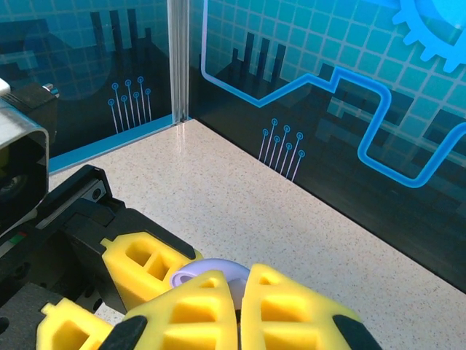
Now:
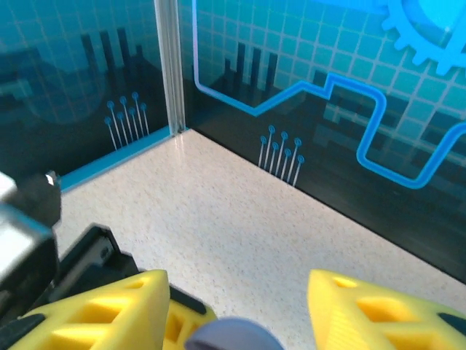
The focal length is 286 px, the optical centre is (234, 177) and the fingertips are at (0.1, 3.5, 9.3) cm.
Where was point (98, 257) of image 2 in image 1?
[90, 196]
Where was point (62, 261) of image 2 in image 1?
[52, 191]
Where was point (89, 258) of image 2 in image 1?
[80, 196]
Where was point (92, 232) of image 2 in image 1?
[84, 170]
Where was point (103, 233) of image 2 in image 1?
[96, 174]
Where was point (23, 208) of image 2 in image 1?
[16, 105]
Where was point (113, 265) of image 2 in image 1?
[105, 205]
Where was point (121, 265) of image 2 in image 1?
[113, 208]
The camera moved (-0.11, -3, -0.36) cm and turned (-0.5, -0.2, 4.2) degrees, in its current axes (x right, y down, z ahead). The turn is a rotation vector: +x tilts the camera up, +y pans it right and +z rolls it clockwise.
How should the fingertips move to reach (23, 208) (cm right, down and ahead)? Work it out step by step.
Same point in image 1: (16, 105)
Lens distortion: small
Without the rotation = (16, 105) rotated by (0.5, 0.2, -4.2) degrees = (12, 119)
Parallax in y = 119 − 208 = -89 px
Pixels from centre = 119 − 177 = -58 px
Depth = (focal length × move down − pixels from centre × move ahead) / parallax = (286 × (-3) − (-58) × (-0.36)) / (-89) = (-858 − 20.88) / (-89) = -878.88 / (-89) = 9.9 cm
Right of the camera = (x − centre x) × depth / focal length = (23 − 234) × 9.9 / 286 = -7.3 cm
Down from the camera = (y − centre y) × depth / focal length = (208 − 177) × 9.9 / 286 = 1.1 cm
Offset = (right, down, depth) − fingertips = (-7.3, 1.1, 9.9) − (0.1, 3.5, 9.3) = (-7.4, -2.4, 0.6) cm
Would closing now pinch that exact spot? no
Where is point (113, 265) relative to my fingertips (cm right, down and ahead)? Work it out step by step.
Same point in image 1: (105, 205)
Lens distortion: small
Without the rotation = (105, 205) rotated by (0.5, 0.2, -4.2) degrees = (109, 212)
Parallax in y = 212 − 265 = -53 px
Pixels from centre = 212 − 177 = 35 px
Depth = (focal length × move down − pixels from centre × move ahead) / parallax = (286 × (-3) − 35 × (-0.36)) / (-53) = (-858 − (-12.6)) / (-53) = -845.4 / (-53) = 16.0 cm
Right of the camera = (x − centre x) × depth / focal length = (113 − 234) × 16.0 / 286 = -6.8 cm
Down from the camera = (y − centre y) × depth / focal length = (265 − 177) × 16.0 / 286 = 4.9 cm
Offset = (right, down, depth) − fingertips = (-6.8, 4.9, 16.0) − (0.1, 3.5, 9.3) = (-6.9, 1.4, 6.7) cm
Would closing now pinch that exact spot? no
